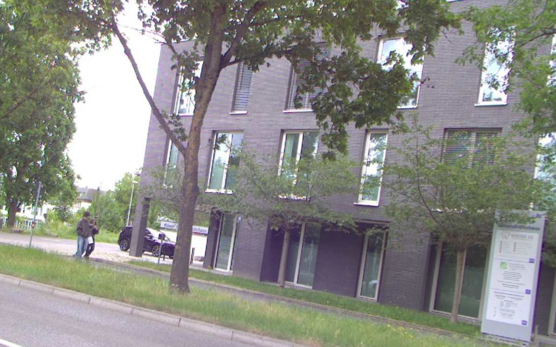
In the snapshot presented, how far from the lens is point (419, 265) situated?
1735cm

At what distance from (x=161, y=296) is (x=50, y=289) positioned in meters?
2.19

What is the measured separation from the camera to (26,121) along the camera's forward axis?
658 inches

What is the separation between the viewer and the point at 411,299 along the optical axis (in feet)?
56.5

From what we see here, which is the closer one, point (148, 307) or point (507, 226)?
point (148, 307)

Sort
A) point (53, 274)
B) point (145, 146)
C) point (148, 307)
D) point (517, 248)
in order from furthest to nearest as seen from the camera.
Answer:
point (145, 146) > point (517, 248) > point (53, 274) > point (148, 307)

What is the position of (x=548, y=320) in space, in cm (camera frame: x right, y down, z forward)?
(847, 457, 1667)

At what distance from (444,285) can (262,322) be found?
40.1ft

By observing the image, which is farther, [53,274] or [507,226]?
[507,226]

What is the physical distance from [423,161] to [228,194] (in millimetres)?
6501

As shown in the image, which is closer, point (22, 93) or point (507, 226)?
point (507, 226)

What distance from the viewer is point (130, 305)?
8.24m

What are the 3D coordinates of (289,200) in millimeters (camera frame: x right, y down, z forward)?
(325, 855, 16273)

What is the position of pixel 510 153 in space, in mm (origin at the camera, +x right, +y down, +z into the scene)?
(6601, -470, 15526)

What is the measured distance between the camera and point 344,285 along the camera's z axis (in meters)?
19.8

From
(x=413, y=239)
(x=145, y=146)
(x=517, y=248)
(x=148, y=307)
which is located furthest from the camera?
(x=145, y=146)

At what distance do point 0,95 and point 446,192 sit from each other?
555 inches

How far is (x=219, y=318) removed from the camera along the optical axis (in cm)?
782

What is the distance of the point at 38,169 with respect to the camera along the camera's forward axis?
35375mm

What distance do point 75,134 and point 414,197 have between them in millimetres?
27175

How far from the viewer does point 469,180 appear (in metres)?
13.8

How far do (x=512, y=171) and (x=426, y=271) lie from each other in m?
4.22

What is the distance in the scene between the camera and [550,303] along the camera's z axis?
1675cm
